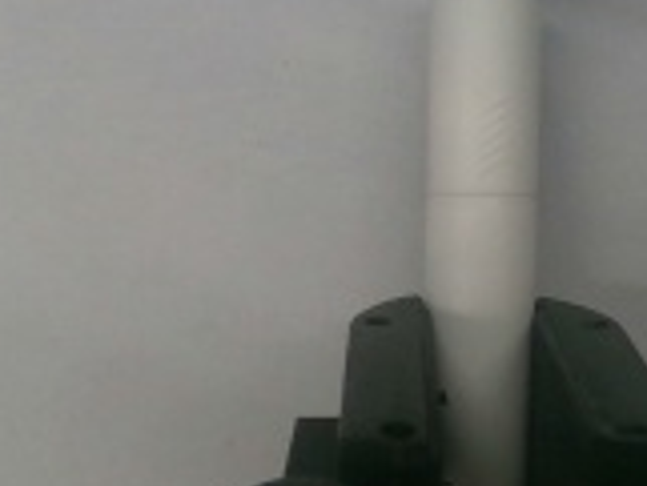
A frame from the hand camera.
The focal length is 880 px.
Please verify whether the lens is less than 28 centimeters from the surface at (x=94, y=483). Return a boolean.
=> True
What's the extra depth of the surface at (x=223, y=367) beyond the surface at (x=476, y=142)?
=> The surface at (x=223, y=367) is farther by 4.0 centimeters.
what depth is the surface at (x=54, y=463) at
=> The depth is 13.0 centimeters.
Distance from the surface at (x=54, y=463) to the surface at (x=235, y=2)?
=> Straight line: 7.1 centimeters.
At what distance from the camera does the surface at (x=588, y=62) appear?
=> I'd say 11.0 centimeters.
what is distance of the surface at (x=186, y=363) to the camera
=> Somewhere near 12.4 centimeters.
Depth to the surface at (x=235, y=2), please.
=> Looks like 12.3 centimeters.
